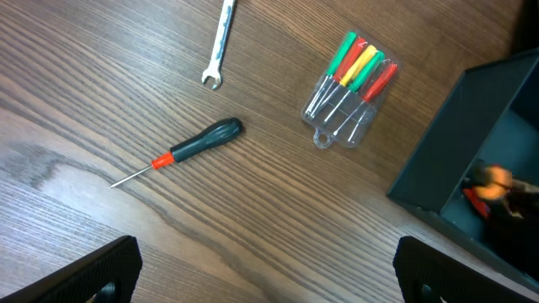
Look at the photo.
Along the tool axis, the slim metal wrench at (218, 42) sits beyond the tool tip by twenty-three centimetres.
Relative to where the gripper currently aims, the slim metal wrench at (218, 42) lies five centimetres to the left and five centimetres up.
